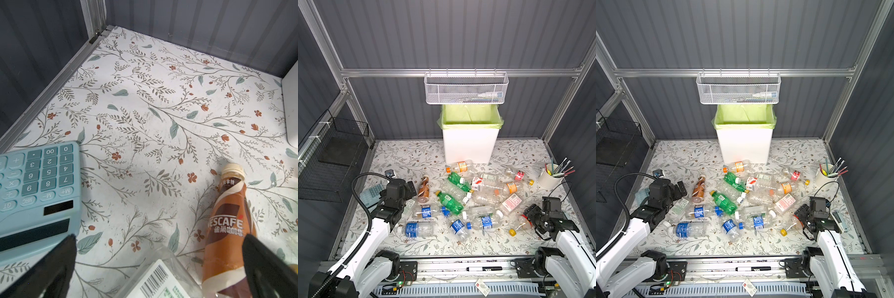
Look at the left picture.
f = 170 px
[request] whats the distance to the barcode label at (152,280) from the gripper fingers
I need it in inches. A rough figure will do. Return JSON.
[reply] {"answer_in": 4}
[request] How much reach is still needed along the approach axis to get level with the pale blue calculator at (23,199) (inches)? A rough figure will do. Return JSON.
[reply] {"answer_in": 4}
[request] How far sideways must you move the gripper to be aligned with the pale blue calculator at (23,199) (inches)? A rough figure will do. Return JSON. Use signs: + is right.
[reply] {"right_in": -6}
